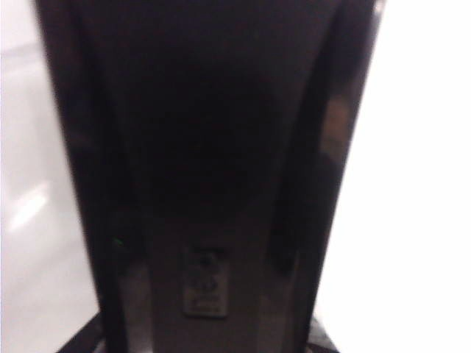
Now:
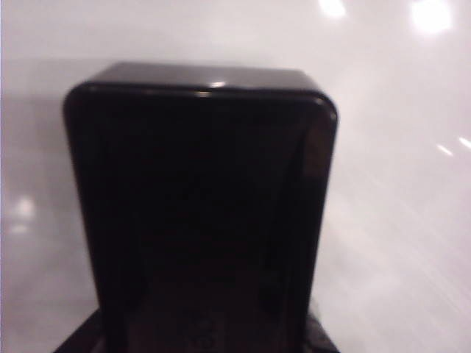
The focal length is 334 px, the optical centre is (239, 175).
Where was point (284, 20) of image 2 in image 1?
out of view
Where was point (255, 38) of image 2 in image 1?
out of view
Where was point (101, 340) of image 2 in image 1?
on the gripper
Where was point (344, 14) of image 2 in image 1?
out of view
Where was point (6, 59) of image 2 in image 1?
out of view
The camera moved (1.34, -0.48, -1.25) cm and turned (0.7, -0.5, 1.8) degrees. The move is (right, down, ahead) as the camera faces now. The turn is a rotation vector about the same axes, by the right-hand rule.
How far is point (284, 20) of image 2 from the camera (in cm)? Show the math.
In image 1: out of view, so can't triangulate
Estimated depth ≈ 8.1 cm
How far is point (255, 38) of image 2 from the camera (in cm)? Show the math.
In image 1: out of view, so can't triangulate
Estimated depth ≈ 8.1 cm
